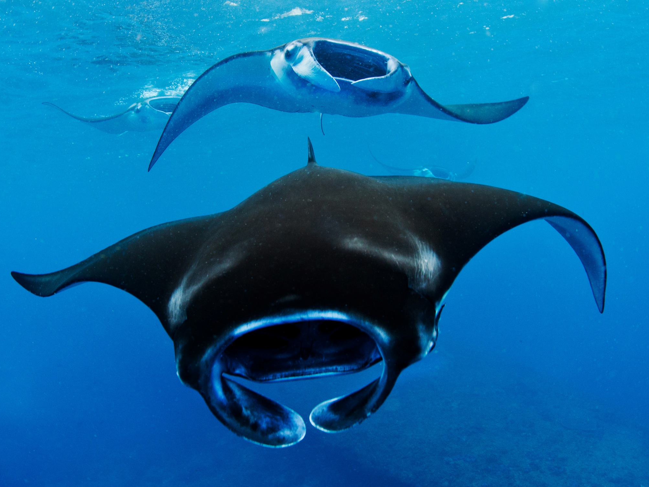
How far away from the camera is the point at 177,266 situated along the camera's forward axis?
1.71m

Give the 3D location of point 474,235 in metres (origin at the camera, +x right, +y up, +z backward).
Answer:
(0.61, 0.03, -1.59)

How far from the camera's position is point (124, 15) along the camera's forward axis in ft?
38.5

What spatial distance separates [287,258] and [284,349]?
1.68 feet

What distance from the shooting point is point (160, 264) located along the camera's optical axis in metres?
1.75

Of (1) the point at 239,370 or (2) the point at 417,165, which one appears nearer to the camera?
(1) the point at 239,370

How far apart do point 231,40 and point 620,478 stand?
58.0 feet

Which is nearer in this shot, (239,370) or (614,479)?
(239,370)

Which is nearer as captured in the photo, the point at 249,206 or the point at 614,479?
the point at 249,206

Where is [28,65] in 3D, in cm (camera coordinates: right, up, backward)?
(-1111, 664, -1412)

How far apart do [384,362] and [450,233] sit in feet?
2.28

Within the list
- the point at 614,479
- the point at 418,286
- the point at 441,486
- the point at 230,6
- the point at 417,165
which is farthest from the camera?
the point at 417,165

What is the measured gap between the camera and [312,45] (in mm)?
4105

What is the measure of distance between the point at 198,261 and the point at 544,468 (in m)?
10.8

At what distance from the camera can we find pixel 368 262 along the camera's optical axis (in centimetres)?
122

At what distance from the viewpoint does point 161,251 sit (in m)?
1.82

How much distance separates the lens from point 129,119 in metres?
13.5

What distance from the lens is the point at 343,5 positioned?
12.6 m

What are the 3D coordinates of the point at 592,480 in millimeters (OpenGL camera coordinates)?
(6247, -5534, -9198)

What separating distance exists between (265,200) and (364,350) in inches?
29.7

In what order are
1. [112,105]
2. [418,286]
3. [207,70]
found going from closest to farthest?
[418,286]
[207,70]
[112,105]

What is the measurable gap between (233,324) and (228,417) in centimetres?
35

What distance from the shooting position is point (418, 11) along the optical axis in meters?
13.6
